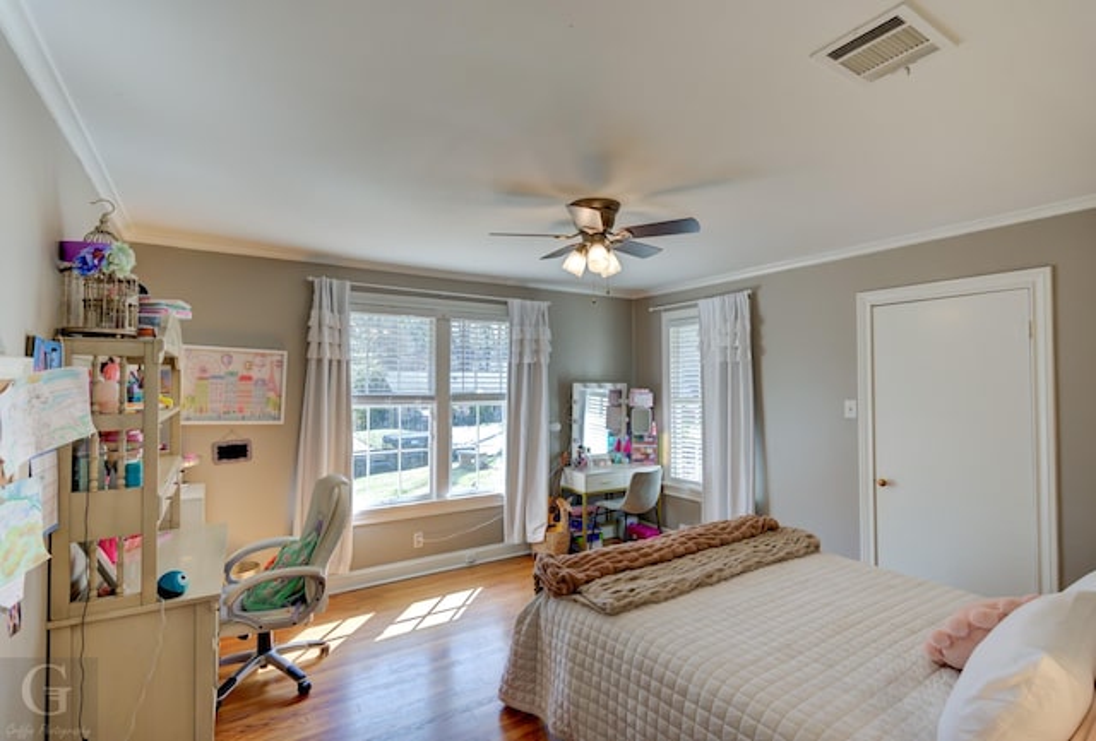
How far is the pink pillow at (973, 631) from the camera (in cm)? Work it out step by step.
Edges: (929, 659), (1035, 596)
Actual span ~ 38.0 cm
Apparent span = sqrt((1035 - 929)**2 + (659 - 596)**2) = 123 px
Focal length ~ 530 px
Distance from the camera = focal length * actual span / apparent span = 530 * 38.0 / 123 = 163.7 cm
